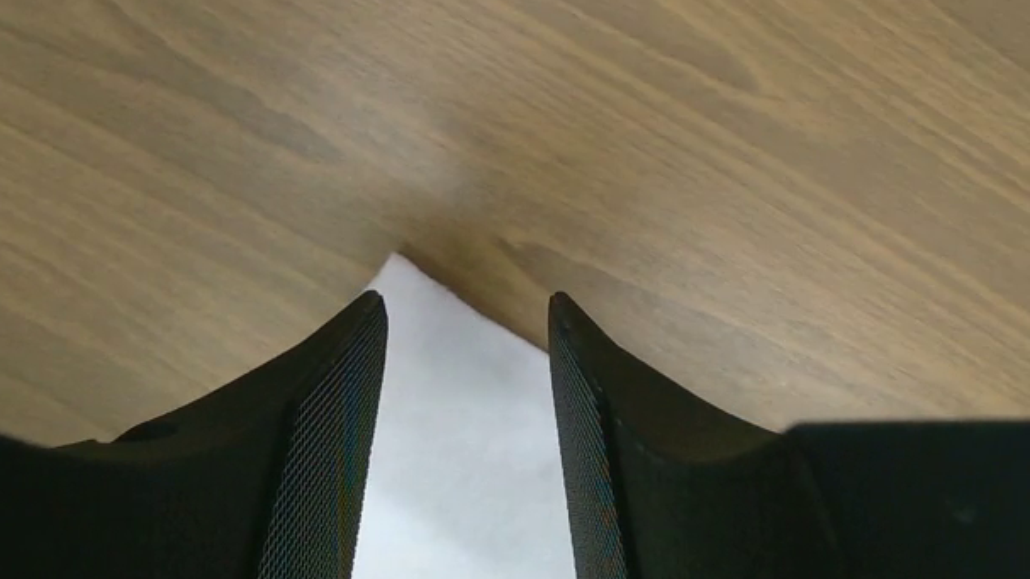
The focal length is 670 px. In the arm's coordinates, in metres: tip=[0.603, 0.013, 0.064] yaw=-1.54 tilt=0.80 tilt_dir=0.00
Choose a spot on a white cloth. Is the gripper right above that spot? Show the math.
White cloth: at (465, 530)
Going straight down, the gripper lands at: (465, 282)
Error right in the image ~ 0.000 m
Error up in the image ~ -0.073 m
Image right, in the arm's axes = (cos(yaw), sin(yaw)) = (cos(-1.54), sin(-1.54)) = (0.031, -1.000)
Image up, in the arm's axes = (-sin(yaw), cos(yaw)) = (1.000, 0.031)
Move = error right * image right + error up * image up = 0.000 * (0.031, -1.000) + (-0.073) * (1.000, 0.031) = (-0.073, -0.002) m
New position = tip + move = (0.603, 0.013) + (-0.073, -0.002) = (0.530, 0.011) m
Length of the move = sqrt((-0.073)**2 + (-0.002)**2) = 0.073 m
Lined up (within 0.02 m)? 0.073 >= 0.02, so no
